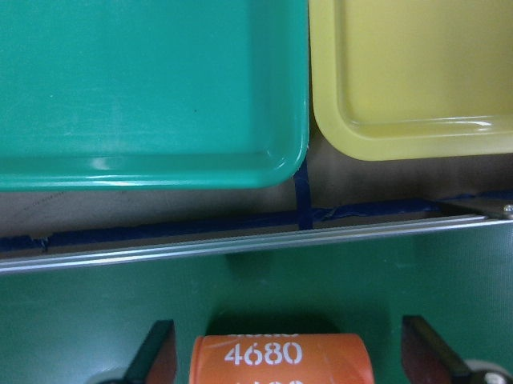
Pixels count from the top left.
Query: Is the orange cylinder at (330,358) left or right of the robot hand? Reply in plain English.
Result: From the hand's current position, the orange cylinder at (330,358) is to the right.
